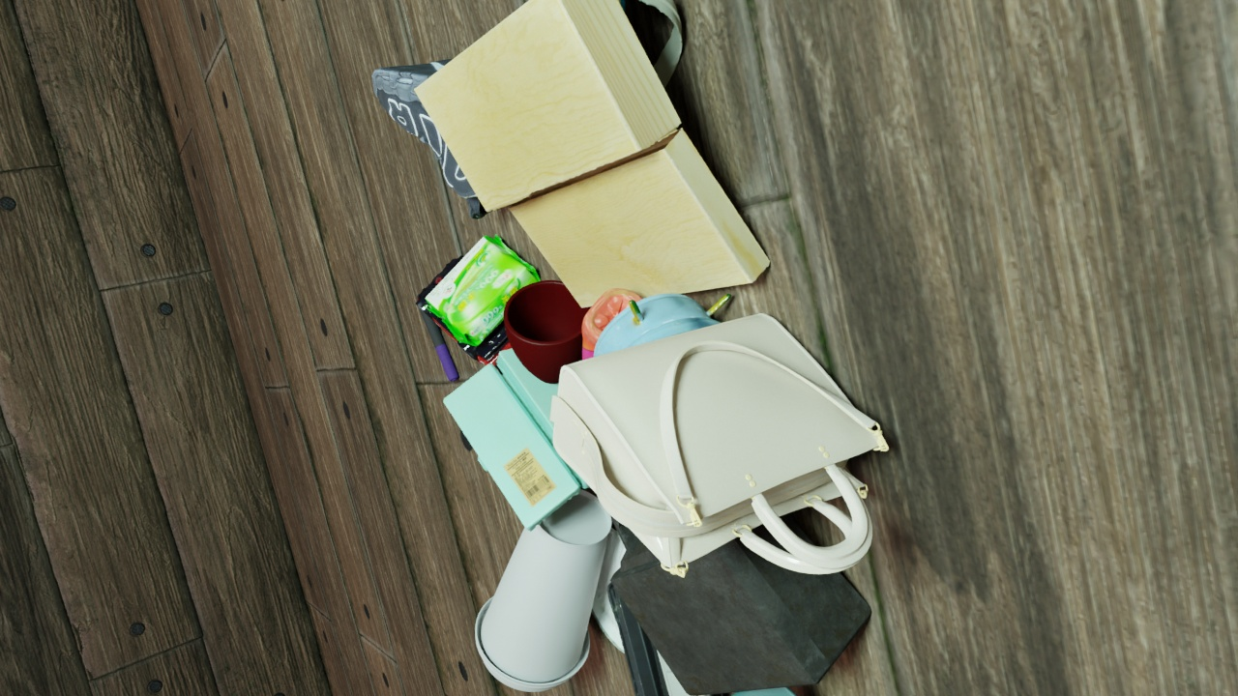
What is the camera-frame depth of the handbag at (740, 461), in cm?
58.4
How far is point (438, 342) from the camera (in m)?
1.210
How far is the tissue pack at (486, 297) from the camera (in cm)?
96.6
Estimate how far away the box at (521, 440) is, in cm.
89.7
